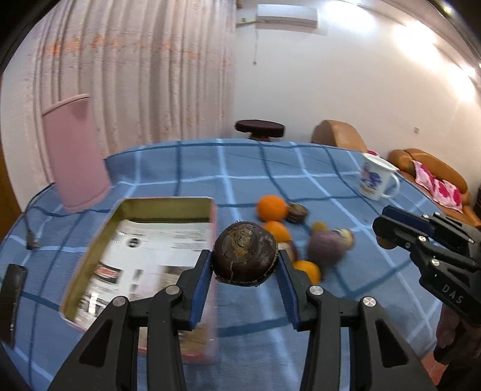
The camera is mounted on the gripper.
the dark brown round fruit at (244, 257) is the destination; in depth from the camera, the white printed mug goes closer
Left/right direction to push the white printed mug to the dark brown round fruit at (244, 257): left.
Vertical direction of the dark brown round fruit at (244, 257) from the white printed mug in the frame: down
